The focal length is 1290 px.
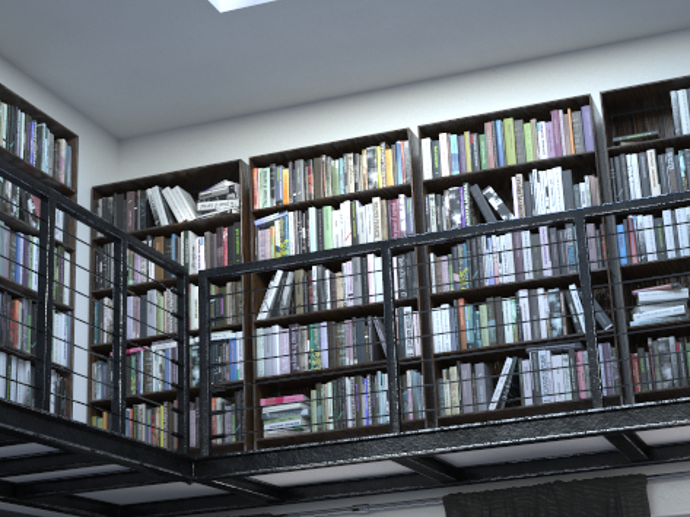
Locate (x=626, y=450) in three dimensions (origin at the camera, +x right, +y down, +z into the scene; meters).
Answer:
(1.19, 0.81, 5.37)

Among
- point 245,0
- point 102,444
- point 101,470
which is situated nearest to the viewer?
point 102,444

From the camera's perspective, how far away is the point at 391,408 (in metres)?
5.24

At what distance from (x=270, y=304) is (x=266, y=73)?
1.17 meters

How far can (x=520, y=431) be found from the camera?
503 cm

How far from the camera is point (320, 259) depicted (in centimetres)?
555

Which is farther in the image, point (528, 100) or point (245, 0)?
point (528, 100)

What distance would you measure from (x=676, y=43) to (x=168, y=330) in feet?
9.44

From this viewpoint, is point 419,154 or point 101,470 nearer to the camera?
point 101,470

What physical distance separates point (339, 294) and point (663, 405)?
6.22 ft

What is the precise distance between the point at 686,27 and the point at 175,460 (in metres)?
3.18

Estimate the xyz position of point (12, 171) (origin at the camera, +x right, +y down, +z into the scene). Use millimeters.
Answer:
(-1147, -299, 4583)

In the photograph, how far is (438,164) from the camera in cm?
623

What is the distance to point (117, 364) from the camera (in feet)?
16.6

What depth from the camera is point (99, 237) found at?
22.3 feet

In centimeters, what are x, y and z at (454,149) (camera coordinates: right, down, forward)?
(53, -52, 621)

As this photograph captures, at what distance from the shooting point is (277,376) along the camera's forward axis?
20.3 feet

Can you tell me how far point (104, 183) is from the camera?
705 centimetres

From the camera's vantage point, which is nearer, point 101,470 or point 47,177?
point 101,470

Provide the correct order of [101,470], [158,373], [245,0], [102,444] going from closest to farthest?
[102,444], [101,470], [245,0], [158,373]

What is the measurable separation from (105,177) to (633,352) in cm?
303

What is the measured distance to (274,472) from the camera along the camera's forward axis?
5.38 meters

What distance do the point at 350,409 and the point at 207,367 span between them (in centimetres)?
78
